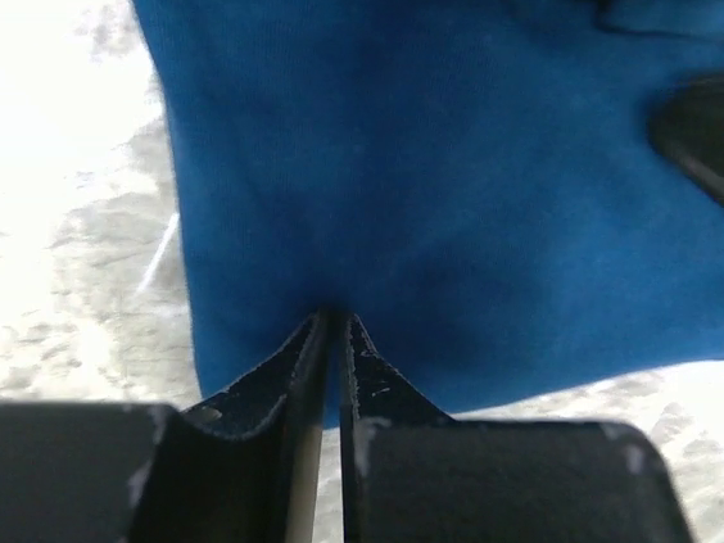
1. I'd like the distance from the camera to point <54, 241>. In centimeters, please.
Somewhere near 12.2 centimeters.
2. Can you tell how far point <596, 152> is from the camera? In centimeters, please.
Estimated at 13.4 centimeters.
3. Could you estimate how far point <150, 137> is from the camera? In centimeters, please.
About 11.5 centimeters.
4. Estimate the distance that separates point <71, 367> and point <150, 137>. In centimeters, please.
I get 7.2 centimeters.
